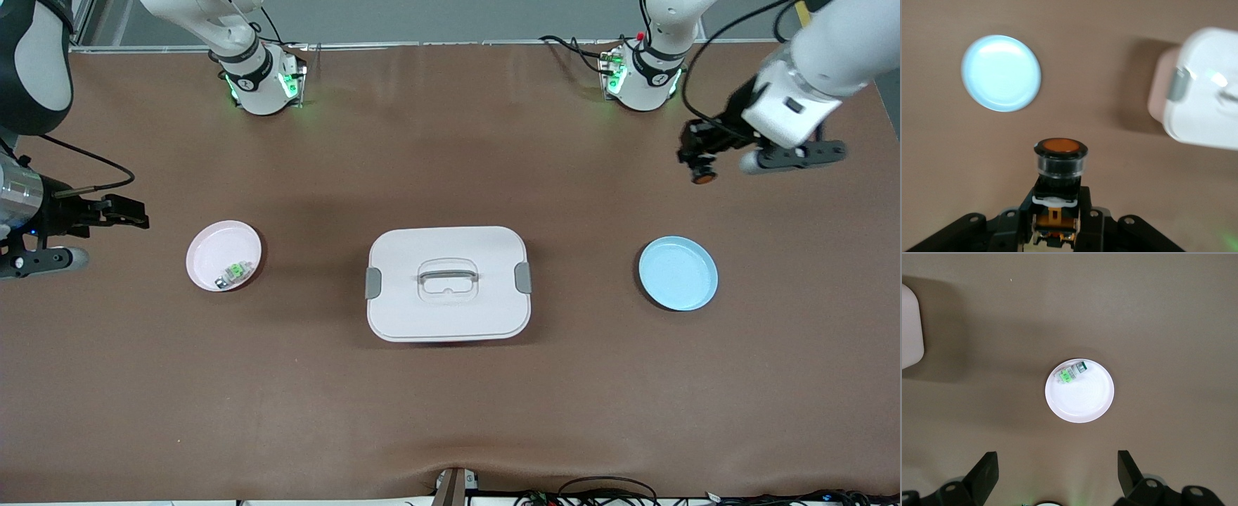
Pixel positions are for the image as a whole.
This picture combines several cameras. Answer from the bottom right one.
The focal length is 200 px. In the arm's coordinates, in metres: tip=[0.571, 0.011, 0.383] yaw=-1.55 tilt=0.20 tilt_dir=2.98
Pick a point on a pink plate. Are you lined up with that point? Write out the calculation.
Pink plate: at (1079, 390)
Going straight down, the gripper lands at: (1070, 358)
Error right in the image ~ 0.024 m
Error up in the image ~ -0.090 m
Image right, in the arm's axes = (cos(yaw), sin(yaw)) = (cos(-1.55), sin(-1.55)) = (0.021, -1.000)
Image up, in the arm's axes = (-sin(yaw), cos(yaw)) = (1.000, 0.021)
Move = error right * image right + error up * image up = 0.024 * (0.021, -1.000) + (-0.090) * (1.000, 0.021) = (-0.089, -0.026) m
New position = tip + move = (0.571, 0.011) + (-0.089, -0.026) = (0.482, -0.015) m
Distance to move = sqrt((-0.089)**2 + (-0.026)**2) = 0.093 m
Lined up (within 0.02 m)? 0.093 >= 0.02, so no
